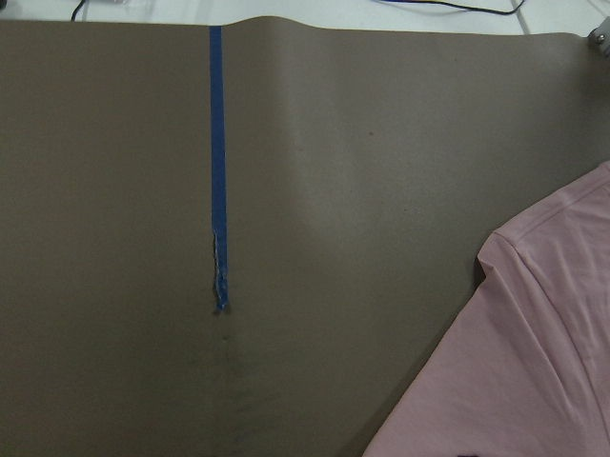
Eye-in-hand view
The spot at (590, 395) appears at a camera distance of 28.5 cm.
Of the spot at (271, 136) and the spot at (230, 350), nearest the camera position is the spot at (230, 350).
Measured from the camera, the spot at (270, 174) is 32.4 cm away.
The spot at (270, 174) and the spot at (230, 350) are 12.8 cm apart.
